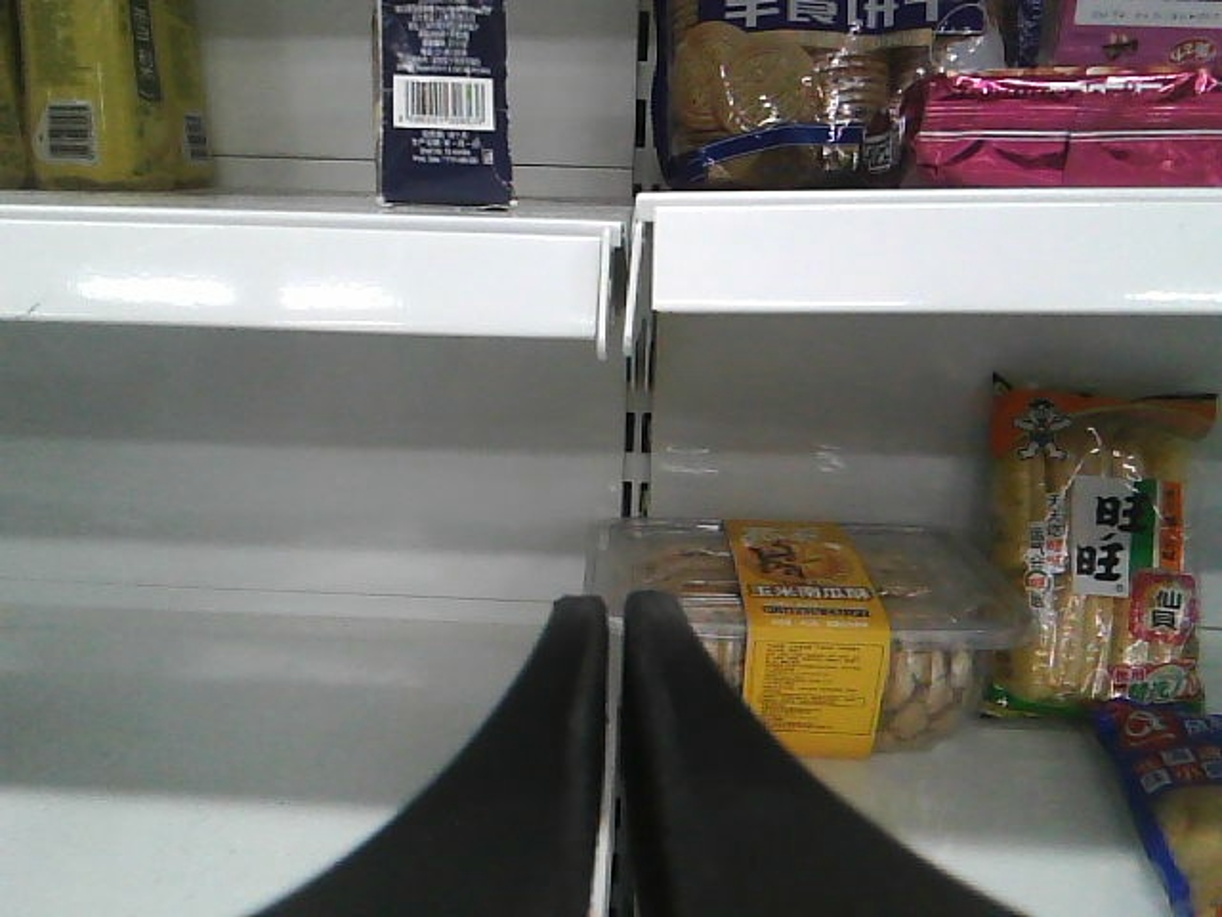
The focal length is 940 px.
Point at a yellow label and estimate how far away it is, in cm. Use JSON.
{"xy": [812, 631], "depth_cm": 48.0}
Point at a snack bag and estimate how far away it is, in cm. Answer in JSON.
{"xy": [1098, 554], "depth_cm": 55.4}
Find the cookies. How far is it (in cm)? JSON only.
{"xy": [445, 106], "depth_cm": 29.6}
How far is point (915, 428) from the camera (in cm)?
61.6
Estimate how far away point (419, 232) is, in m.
0.26
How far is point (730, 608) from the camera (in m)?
0.50
